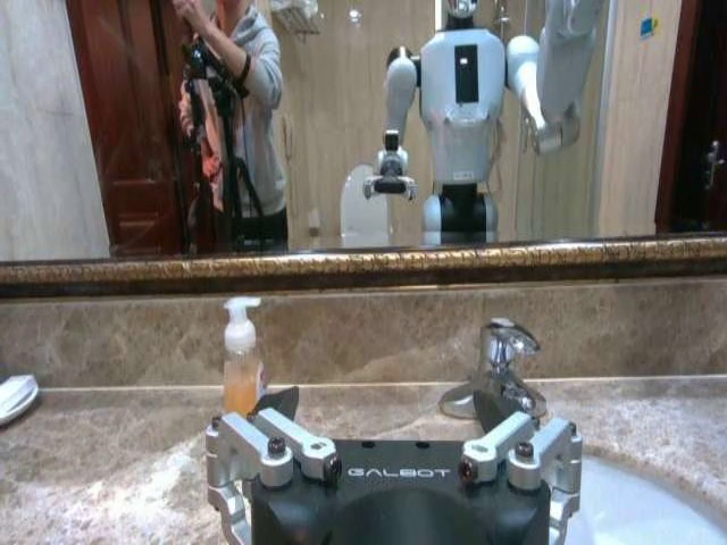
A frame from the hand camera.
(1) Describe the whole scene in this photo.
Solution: A robot gripper reaches over a marble-patterned bathroom counter with a pump bottle, a chrome faucet and part of a white sink. Behind the counter, a large mirror with an ornate frame reflects a white and black robot and a person in a grey hoodie standing by a tripod. A dark wooden door and light walls can also be seen.
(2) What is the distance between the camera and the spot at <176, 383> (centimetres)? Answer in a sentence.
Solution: The depth is 55.3 cm.
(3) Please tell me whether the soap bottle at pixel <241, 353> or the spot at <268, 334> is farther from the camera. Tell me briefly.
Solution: the spot at <268, 334>
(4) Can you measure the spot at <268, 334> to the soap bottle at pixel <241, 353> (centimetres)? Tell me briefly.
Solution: Around 9.2 cm.
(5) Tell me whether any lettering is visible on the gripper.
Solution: Yes, there is.
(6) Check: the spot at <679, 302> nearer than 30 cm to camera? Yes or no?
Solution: no
